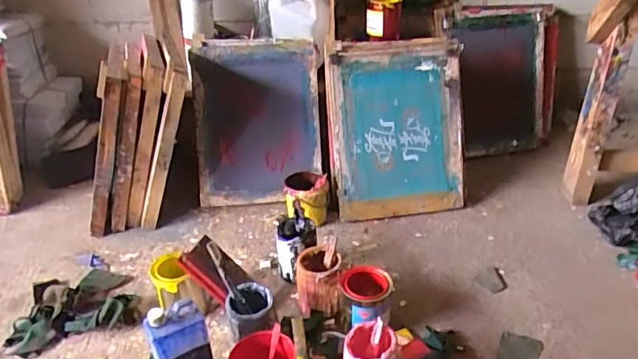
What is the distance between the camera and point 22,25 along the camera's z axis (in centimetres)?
151.3

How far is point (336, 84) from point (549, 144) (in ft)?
2.765

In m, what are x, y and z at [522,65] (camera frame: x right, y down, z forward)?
(0.679, -0.378, 1.661)

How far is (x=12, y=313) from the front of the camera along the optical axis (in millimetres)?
1114

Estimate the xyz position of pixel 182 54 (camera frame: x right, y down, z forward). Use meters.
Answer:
(-0.360, -0.329, 1.380)

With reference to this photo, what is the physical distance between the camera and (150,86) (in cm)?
124.0

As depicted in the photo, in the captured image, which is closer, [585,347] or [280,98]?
[585,347]

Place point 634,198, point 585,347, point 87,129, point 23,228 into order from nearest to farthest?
point 585,347
point 634,198
point 23,228
point 87,129

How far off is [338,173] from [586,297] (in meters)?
0.693

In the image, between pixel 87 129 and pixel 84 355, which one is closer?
pixel 84 355

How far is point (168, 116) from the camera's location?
50.21 inches

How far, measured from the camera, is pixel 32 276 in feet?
4.000

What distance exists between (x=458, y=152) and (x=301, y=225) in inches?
20.91

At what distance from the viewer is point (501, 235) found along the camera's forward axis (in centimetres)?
132.4

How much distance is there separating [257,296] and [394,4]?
983 millimetres

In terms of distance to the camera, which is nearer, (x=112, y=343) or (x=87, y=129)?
(x=112, y=343)

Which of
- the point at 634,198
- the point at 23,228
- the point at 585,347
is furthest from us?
the point at 23,228

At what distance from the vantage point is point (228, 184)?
1.457 metres

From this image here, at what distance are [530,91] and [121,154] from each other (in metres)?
1.312

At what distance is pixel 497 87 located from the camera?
1.716 metres

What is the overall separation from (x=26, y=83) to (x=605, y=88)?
1.630 metres

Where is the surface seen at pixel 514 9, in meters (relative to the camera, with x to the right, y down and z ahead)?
(0.645, -0.555, 1.649)

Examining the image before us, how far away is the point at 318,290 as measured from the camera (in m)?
1.071
